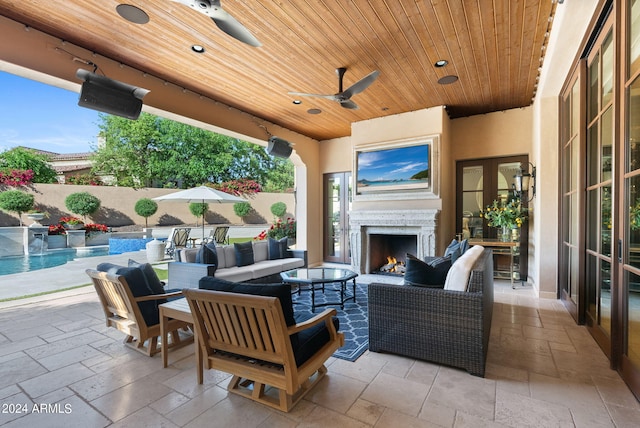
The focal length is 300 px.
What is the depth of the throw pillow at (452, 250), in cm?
346.9
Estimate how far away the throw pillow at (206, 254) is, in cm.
403.5
